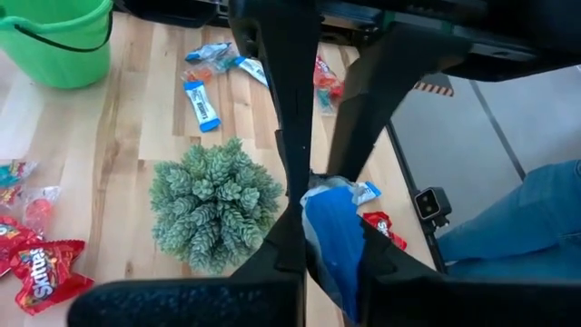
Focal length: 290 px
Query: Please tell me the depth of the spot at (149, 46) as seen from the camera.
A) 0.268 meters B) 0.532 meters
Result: B
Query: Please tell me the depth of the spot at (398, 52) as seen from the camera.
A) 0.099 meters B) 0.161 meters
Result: A
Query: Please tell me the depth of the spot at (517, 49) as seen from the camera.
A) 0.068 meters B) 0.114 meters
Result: B
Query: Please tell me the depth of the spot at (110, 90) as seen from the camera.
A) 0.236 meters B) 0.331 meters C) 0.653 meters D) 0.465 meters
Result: D
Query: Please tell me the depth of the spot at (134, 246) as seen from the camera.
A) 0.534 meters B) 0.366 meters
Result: B
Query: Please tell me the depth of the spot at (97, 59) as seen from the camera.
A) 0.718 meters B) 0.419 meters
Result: B
